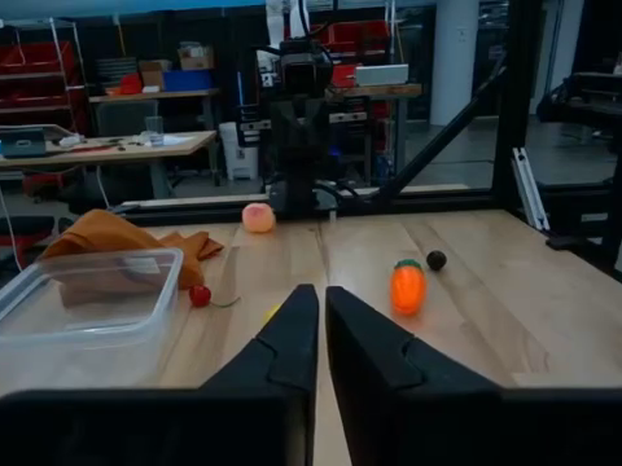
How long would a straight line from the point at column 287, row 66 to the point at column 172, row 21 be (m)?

4.68 metres.

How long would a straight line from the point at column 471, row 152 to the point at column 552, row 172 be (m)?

1.03 metres.

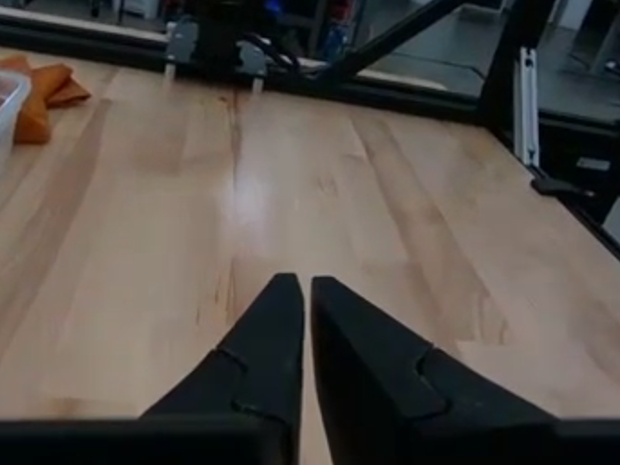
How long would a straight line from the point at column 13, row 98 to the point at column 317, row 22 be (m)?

3.15 metres.

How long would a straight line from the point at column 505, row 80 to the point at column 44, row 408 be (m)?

0.67 metres.

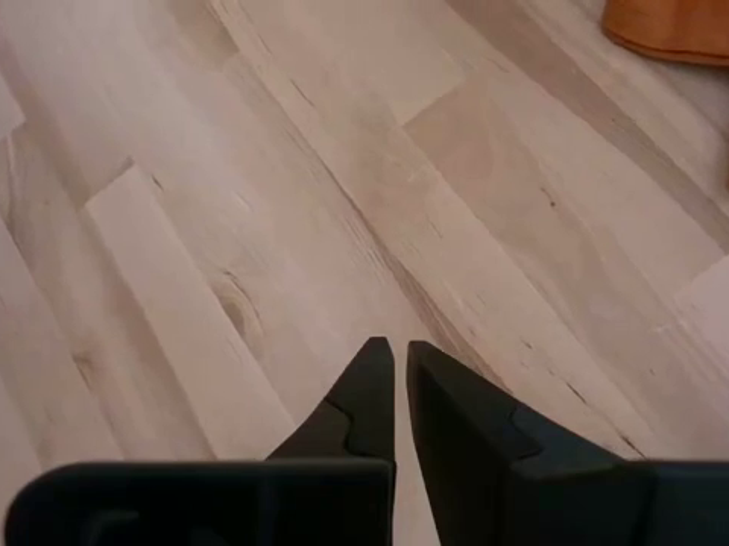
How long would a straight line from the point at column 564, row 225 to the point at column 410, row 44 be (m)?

0.14 metres.

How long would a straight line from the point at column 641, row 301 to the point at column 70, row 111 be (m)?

0.36 metres.

